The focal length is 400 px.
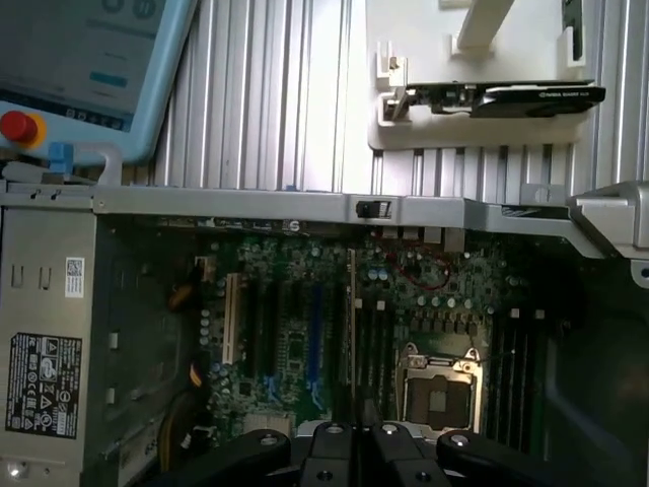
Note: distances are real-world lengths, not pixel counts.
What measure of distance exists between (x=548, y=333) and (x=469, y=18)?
279 millimetres

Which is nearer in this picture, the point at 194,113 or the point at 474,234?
the point at 474,234

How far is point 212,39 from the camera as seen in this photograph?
1.367 feet

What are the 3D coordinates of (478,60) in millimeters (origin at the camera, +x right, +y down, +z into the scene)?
(147, -179, 377)

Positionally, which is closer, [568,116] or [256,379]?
[568,116]

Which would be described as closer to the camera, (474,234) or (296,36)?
(474,234)

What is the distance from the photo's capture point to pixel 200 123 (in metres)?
0.413

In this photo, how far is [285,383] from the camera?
0.383m

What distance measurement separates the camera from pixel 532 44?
37.1cm

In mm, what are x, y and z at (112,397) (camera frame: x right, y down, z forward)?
(-146, 103, 273)

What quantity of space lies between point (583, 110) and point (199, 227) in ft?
1.055

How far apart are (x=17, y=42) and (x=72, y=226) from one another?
308mm

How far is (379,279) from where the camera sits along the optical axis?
37.4 cm

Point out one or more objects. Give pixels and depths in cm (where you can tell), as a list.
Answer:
- motherboard (305, 346): 38.2 cm
- ram (352, 325)
- teach pendant (82, 61): 40.2 cm
- graphics card (507, 96): 30.4 cm

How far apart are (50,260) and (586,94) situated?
39.6 centimetres

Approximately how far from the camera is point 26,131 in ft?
1.263

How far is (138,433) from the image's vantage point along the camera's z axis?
0.311 m

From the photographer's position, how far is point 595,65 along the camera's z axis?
0.373 metres
